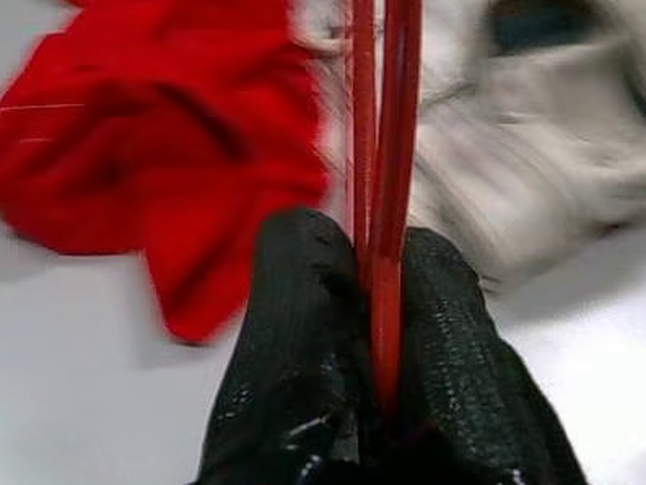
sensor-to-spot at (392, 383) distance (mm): 67
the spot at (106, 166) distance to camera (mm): 283
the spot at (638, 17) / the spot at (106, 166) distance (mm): 230
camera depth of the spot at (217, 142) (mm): 275
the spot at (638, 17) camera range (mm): 261
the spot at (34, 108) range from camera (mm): 268
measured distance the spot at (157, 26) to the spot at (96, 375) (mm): 235
